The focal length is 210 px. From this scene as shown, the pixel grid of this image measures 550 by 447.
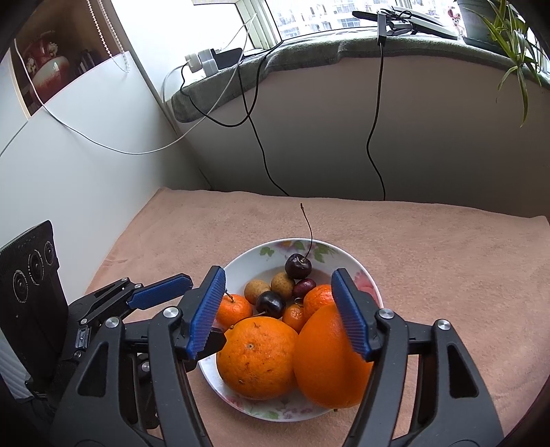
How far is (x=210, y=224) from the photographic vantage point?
12.82 inches

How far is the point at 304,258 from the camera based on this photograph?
195mm

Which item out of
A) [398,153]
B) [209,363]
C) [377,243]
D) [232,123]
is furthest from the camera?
[232,123]

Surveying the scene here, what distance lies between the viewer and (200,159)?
0.564 meters

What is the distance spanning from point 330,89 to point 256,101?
137mm

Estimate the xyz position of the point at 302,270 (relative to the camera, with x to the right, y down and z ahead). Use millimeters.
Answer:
(24, 49, 189)

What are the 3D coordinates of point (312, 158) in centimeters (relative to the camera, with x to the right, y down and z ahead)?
(6.9, -11.4, 39.5)

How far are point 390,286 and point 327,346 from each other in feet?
0.381

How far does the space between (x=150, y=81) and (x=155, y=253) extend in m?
0.434

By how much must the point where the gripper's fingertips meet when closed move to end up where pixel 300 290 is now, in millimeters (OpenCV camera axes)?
(21, 31, 56)

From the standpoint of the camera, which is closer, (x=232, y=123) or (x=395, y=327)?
(x=395, y=327)

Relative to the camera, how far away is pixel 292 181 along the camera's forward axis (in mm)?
466

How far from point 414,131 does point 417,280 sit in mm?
236

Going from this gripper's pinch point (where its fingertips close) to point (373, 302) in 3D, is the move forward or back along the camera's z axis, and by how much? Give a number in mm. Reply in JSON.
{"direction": "back", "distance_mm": 48}

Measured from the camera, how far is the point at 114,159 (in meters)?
0.370

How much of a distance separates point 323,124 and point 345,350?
0.334 meters

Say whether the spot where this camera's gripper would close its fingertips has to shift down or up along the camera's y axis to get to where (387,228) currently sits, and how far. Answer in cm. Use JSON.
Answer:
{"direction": "up", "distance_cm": 2.4}

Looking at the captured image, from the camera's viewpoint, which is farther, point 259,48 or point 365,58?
point 259,48

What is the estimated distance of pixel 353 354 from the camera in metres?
0.087

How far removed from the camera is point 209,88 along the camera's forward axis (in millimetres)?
360

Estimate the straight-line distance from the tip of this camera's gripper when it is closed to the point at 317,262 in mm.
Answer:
82

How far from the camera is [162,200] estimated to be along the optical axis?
1.464ft

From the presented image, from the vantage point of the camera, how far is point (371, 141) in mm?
314

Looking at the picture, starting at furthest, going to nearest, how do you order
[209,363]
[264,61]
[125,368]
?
[264,61] > [209,363] > [125,368]

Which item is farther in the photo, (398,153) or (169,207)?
(169,207)

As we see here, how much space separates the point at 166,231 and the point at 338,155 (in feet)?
1.154

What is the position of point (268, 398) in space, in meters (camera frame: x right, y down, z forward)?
(-0.006, 0.133, 0.113)
